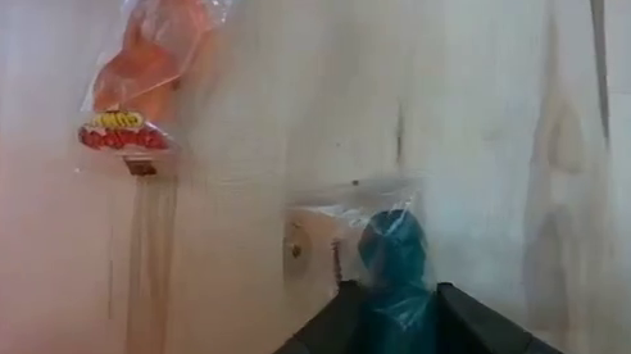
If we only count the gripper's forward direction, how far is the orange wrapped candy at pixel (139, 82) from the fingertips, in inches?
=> About 1.0 inches along the axis.
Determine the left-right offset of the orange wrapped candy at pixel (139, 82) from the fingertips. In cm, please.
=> It comes to 7.3 centimeters to the left.
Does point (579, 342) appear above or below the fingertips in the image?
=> Point (579, 342) appears below the fingertips in the image.
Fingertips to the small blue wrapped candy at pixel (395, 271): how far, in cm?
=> 1.8 centimeters away.
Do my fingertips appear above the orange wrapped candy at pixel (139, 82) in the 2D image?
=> No.
